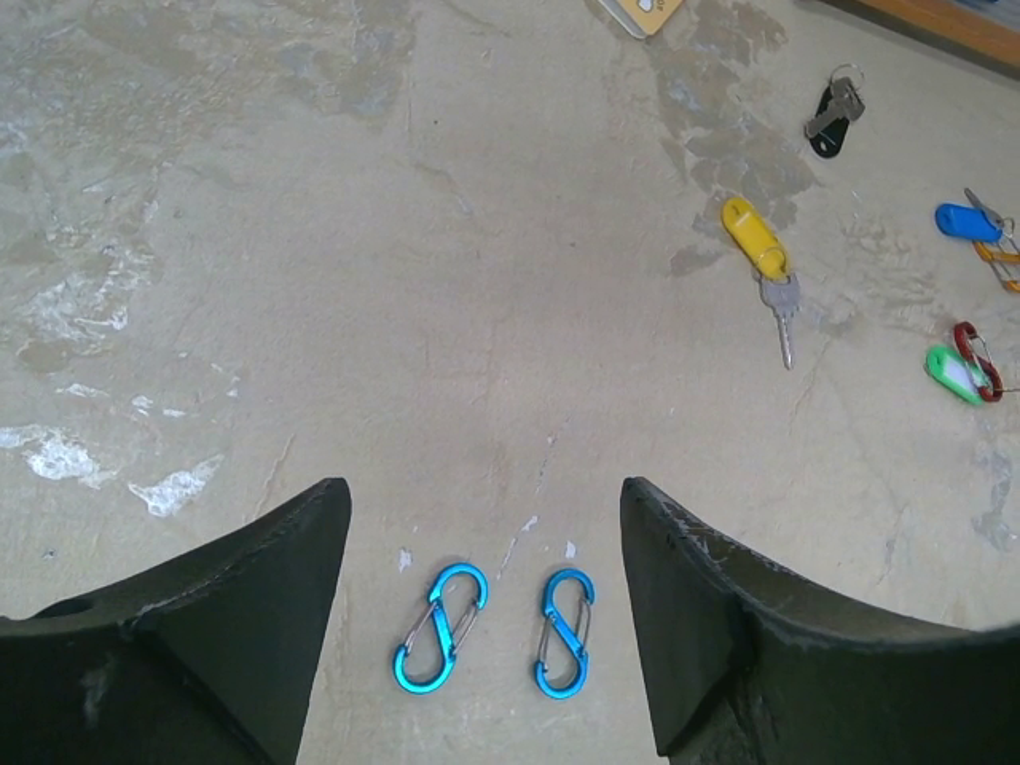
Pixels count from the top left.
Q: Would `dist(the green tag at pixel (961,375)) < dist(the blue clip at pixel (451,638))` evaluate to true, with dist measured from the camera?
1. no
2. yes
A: 1.
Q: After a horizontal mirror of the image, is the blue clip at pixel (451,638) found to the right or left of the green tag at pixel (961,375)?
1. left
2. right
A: 2.
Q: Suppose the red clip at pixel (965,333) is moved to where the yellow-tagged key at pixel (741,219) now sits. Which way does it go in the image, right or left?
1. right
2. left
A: 2.
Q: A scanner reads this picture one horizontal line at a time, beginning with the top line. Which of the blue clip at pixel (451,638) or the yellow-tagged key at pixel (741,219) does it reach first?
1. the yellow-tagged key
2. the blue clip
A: 1.
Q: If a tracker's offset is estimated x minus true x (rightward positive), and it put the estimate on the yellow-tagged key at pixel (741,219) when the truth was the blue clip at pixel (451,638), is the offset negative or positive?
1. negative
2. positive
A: 2.
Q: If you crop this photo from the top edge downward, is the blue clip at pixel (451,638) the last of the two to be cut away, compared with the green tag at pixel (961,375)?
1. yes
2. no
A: 1.
